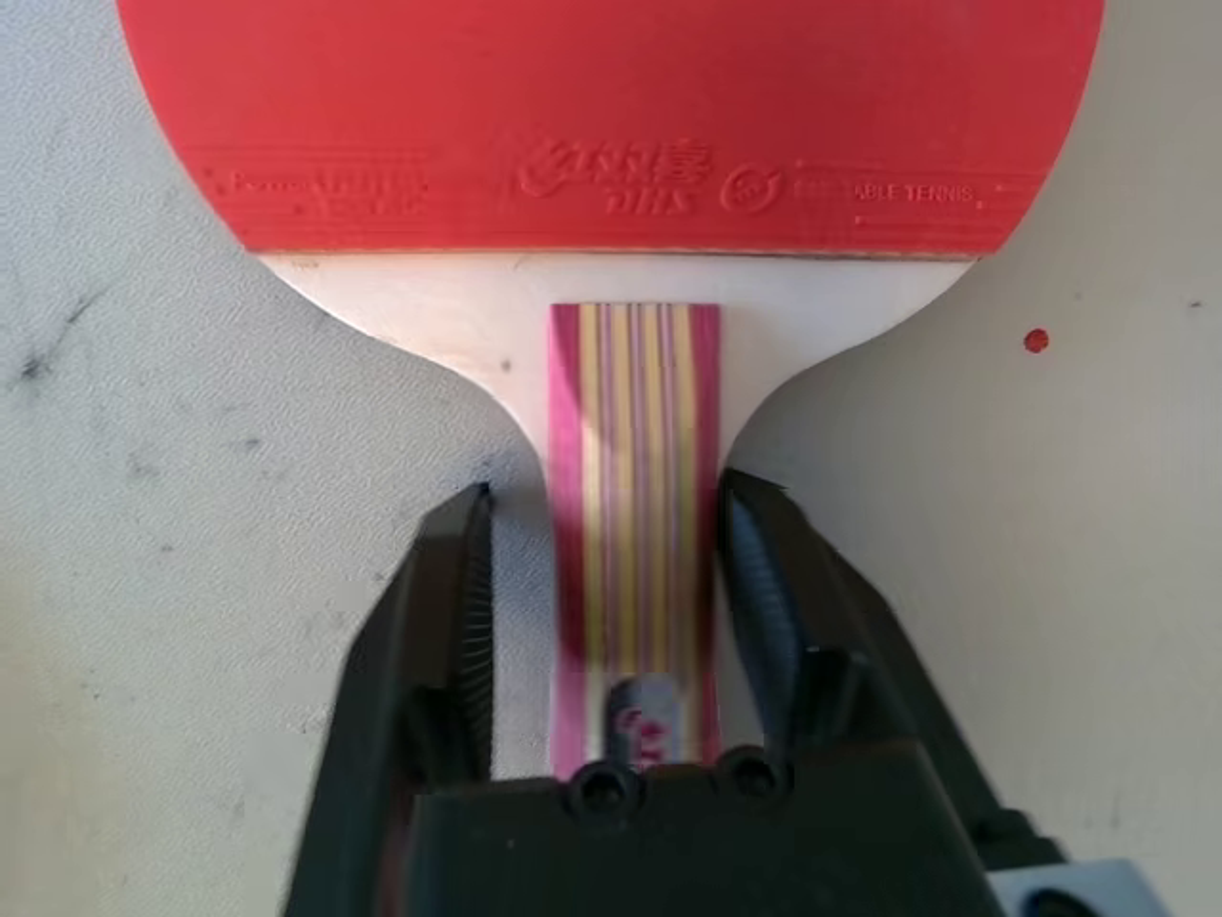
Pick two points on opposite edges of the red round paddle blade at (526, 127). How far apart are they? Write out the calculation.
Real size ~ 13.0 cm
Edge pixels: (165, 127), (1068, 127)
Size in the image = 1068 - 165 = 903 px
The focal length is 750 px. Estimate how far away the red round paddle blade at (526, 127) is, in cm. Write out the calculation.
Depth = focal length * real size / size in the image = 750 * 13.0 / 903 = 10.8 cm
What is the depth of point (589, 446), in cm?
11.4
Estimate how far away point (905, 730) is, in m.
0.079
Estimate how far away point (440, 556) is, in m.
0.105
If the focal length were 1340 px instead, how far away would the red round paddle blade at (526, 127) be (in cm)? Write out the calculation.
Depth = focal length * real size / size in the image = 1340 * 13.0 / 903 = 19.3 cm
